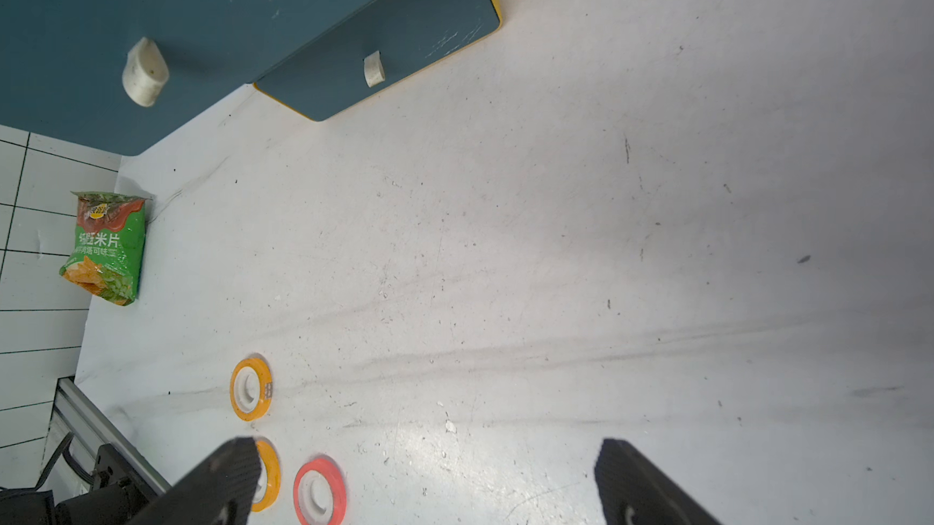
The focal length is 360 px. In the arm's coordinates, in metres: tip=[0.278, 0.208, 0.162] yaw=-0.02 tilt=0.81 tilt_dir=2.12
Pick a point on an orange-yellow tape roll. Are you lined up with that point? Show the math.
Orange-yellow tape roll: pixel (252, 378)
Where the gripper would land if lowered vertically: (548, 386)
Error right in the picture: about -0.285 m
Error up in the picture: about -0.016 m, ignoring height (the point only appears above the landing spot because of the viewpoint)
Picture right, in the arm's axes = (cos(yaw), sin(yaw)) = (cos(-0.02), sin(-0.02)) = (1.000, -0.020)
Picture up, in the arm's axes = (-sin(yaw), cos(yaw)) = (0.020, 1.000)
Move = error right * picture right + error up * picture up = -0.285 * (1.000, -0.020) + (-0.016) * (0.020, 1.000) = (-0.285, -0.010) m
Target = tip + move = (0.278, 0.208) + (-0.285, -0.010) = (-0.007, 0.198) m
Length of the move = sqrt((-0.285)^2 + (-0.010)^2) = 0.285 m
Lined up (within 0.02 m)? 0.285 >= 0.02, so no
